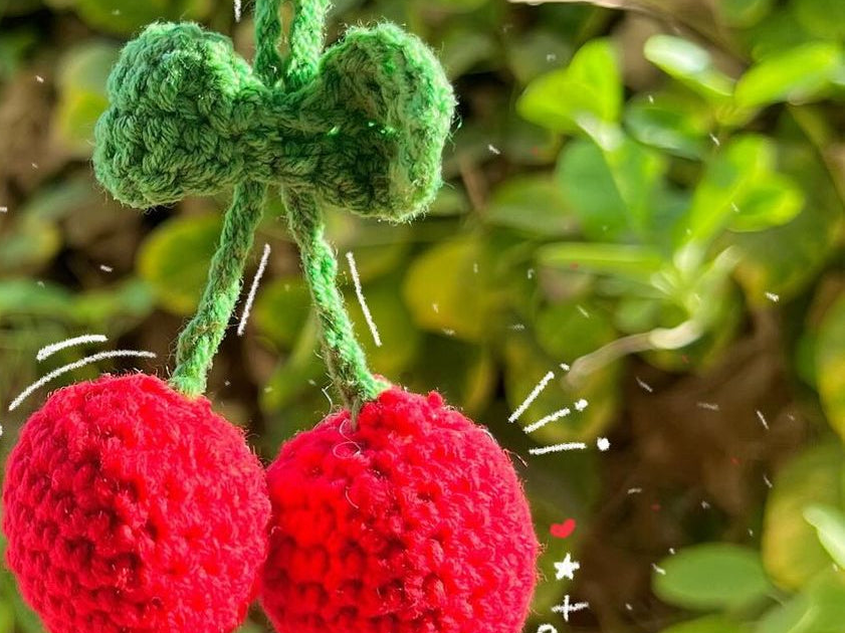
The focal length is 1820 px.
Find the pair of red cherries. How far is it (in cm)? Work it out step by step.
Location: (279, 539)
Endpoints: (7, 505), (534, 567)
Apparent size = sqrt((534 - 7)^2 + (567 - 505)^2) = 531 px
Physical size: about 6.4 cm
Depth = focal length * physical size / apparent size = 1820 * 6.4 / 531 = 21.9 cm
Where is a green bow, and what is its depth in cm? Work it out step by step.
Location: (277, 127)
Endpoints: (100, 120), (450, 124)
Apparent size = sqrt((450 - 100)^2 + (124 - 120)^2) = 350 px
Physical size: about 4.1 cm
Depth = focal length * physical size / apparent size = 1820 * 4.1 / 350 = 21.3 cm
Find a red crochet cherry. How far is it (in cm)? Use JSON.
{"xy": [397, 550], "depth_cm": 21.8}
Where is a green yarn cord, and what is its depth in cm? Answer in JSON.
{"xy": [282, 114], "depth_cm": 21.3}
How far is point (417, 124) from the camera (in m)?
0.20
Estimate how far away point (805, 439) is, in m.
0.34
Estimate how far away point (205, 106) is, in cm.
21.2
